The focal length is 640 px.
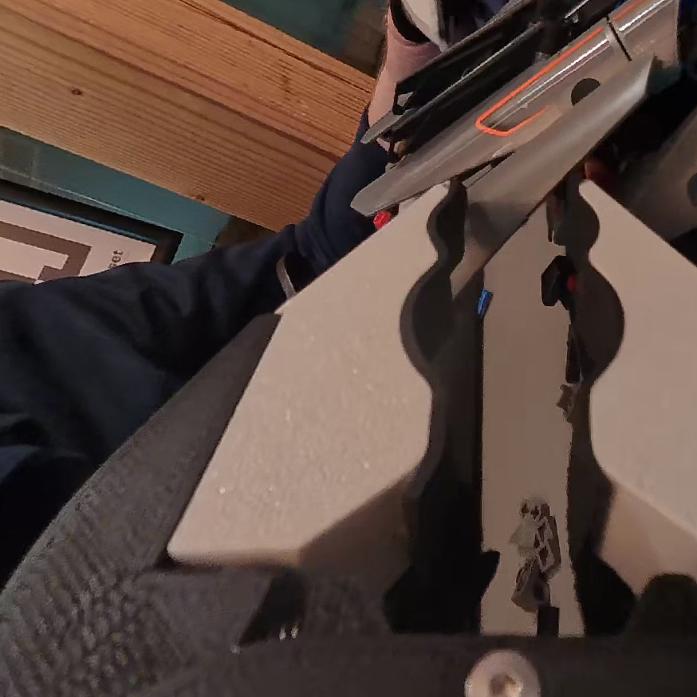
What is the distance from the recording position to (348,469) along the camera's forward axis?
0.076m

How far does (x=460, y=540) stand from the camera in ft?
0.905

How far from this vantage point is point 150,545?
7.4 centimetres

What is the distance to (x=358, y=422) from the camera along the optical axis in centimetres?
8.1

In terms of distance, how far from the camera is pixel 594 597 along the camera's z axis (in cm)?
19.4

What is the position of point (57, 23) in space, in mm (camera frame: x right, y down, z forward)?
(-274, -325, 681)

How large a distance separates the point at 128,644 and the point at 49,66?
0.780m

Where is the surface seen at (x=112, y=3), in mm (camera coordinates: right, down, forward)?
(-237, -366, 710)

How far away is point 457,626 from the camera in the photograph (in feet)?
0.839

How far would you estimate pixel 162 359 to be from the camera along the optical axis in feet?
1.468

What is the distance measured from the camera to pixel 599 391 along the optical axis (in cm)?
7.7

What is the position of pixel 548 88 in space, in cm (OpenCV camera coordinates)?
(4.7, -6.2, 14.0)

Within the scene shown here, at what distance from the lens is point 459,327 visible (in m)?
0.345
